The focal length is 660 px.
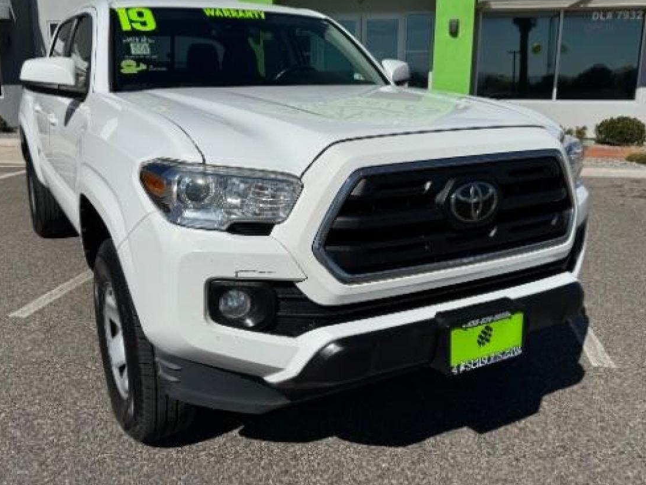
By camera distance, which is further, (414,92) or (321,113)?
(414,92)

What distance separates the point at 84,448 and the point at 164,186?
4.07 ft

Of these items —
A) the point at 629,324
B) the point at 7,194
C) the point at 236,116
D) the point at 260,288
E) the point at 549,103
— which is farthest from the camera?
the point at 549,103

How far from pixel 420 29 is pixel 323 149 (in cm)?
1230

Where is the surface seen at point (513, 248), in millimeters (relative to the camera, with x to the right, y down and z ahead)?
(707, 21, 2465)

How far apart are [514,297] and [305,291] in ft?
2.78

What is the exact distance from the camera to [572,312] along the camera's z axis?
264 centimetres

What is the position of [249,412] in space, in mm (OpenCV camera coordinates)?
(-245, 567, 2209)

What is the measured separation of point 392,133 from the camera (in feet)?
7.24

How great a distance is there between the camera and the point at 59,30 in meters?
4.98

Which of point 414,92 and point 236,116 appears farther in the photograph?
point 414,92

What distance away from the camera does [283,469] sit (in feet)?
8.42

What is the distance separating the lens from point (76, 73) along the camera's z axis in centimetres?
349

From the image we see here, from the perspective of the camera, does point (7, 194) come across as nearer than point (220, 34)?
No

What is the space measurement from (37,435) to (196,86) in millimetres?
1819

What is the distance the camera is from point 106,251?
8.41 ft

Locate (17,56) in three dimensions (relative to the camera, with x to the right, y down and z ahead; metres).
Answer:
(-6.81, -4.16, 14.40)

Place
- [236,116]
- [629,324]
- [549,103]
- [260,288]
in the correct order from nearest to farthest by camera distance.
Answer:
[260,288] → [236,116] → [629,324] → [549,103]

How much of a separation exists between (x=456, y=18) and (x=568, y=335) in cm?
971

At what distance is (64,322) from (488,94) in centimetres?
1161

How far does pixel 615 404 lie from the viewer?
10.1 feet

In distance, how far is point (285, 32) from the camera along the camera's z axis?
155 inches

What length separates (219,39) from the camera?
12.0 ft
